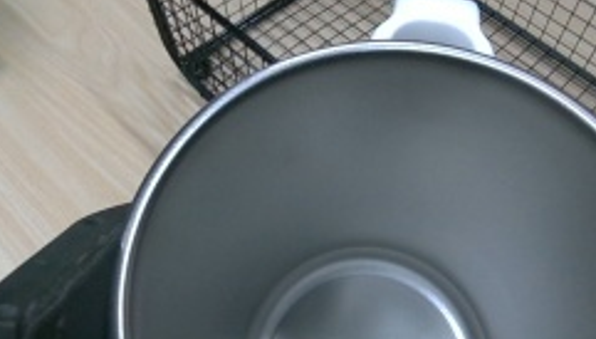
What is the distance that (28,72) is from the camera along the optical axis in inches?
15.58

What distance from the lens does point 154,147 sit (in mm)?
357

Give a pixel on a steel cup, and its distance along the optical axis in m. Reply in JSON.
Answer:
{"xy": [406, 288], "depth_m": 0.105}

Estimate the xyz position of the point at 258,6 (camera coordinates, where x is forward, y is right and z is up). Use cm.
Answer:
(41.8, -2.9, 12.4)

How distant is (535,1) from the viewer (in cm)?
40.9

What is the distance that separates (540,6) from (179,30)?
0.893 feet

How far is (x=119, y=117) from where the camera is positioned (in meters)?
0.371

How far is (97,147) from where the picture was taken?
0.359m

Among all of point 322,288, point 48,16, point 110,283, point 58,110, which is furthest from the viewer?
point 48,16

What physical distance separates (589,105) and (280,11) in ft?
0.765

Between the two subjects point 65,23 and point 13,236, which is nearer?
point 13,236

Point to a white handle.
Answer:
(431, 16)

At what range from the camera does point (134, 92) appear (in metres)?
0.381

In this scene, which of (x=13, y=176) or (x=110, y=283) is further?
(x=13, y=176)

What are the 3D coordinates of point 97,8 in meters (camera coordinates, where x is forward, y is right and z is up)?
(0.425, -0.150, 0.121)

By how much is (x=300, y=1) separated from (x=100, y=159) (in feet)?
0.618

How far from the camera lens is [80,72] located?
1.290ft

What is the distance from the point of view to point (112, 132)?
0.364 m

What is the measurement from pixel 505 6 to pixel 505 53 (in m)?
0.048
